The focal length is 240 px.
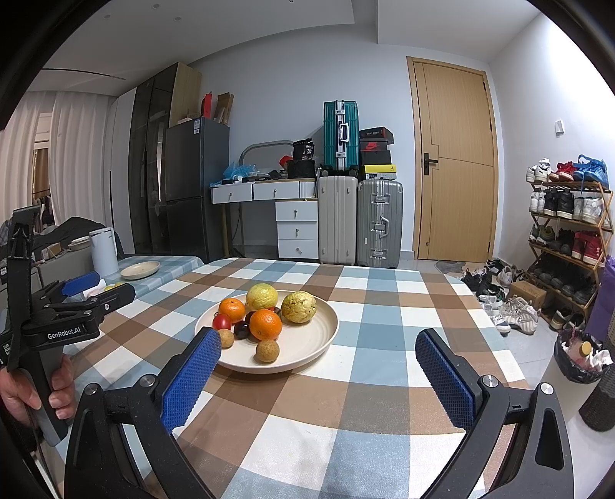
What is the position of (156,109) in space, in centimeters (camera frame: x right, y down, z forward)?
(-187.9, -180.9, 179.4)

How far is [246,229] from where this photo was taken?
246.7 cm

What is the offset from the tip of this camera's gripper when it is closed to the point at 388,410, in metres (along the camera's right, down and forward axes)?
(0.067, 0.104, 0.060)

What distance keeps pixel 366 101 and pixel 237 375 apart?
252.1 cm

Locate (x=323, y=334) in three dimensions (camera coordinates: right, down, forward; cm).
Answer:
(0.7, 9.5, 31.7)

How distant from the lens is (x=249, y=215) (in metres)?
2.402

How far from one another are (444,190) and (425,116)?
80.5 cm

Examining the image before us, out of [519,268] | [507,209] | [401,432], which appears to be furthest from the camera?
[507,209]

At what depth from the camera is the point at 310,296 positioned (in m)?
0.343

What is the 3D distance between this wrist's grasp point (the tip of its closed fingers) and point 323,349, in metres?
0.139

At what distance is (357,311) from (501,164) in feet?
8.845

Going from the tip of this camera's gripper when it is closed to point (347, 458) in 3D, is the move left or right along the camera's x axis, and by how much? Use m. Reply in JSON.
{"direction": "right", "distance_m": 0.022}

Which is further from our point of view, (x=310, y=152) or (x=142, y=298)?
(x=310, y=152)

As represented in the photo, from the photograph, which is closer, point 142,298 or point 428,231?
point 142,298

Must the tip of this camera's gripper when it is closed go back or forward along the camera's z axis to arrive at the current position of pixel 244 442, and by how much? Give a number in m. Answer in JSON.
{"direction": "forward", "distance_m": 0.024}

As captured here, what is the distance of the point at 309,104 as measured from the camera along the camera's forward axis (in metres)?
2.022

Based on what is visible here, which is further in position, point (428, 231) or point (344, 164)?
point (428, 231)

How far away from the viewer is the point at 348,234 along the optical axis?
6.077ft

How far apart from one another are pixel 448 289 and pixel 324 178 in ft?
4.956

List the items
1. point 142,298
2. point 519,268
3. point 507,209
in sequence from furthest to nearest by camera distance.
point 507,209 → point 519,268 → point 142,298

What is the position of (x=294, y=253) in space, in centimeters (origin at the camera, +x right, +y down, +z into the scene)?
(-20.5, -9.8, 200.6)

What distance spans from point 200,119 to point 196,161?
423 mm

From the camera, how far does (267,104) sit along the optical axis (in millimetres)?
2074

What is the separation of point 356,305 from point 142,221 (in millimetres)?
2960

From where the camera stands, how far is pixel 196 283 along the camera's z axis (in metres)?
0.510

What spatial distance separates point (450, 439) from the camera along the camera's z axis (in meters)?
0.142

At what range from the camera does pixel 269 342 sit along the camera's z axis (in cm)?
25.7
